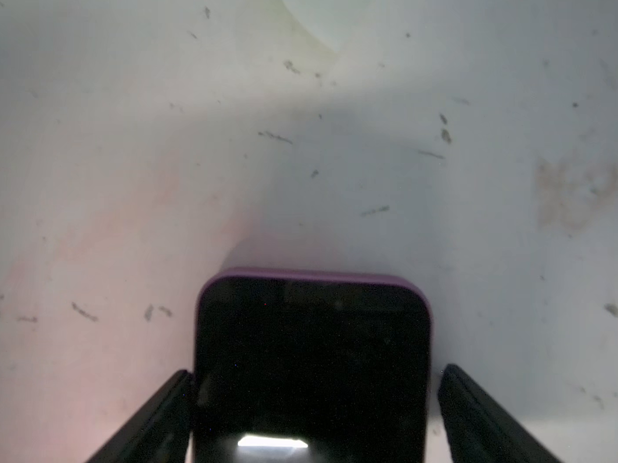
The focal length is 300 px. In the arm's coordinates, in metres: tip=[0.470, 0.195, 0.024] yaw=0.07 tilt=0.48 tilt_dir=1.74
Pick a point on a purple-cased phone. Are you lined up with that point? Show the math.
Purple-cased phone: pixel (312, 348)
Going straight down, the gripper lands at: (309, 382)
Gap right in the image ≈ 0.002 m
Gap up in the image ≈ 0.013 m
Image right, in the arm's axes = (cos(yaw), sin(yaw)) = (cos(0.07), sin(0.07)) = (0.998, 0.070)
Image up, in the arm's axes = (-sin(yaw), cos(yaw)) = (-0.070, 0.998)
Move = gap right × image right + gap up × image up = 0.002 × (0.998, 0.070) + 0.013 × (-0.070, 0.998) = (0.001, 0.013) m
Goal = tip + move = (0.470, 0.195) + (0.001, 0.013) = (0.471, 0.208) m
Distance to move = √(0.001² + 0.013²) = 0.013 m
Lined up (within 0.02 m)? 0.013 < 0.02, so yes
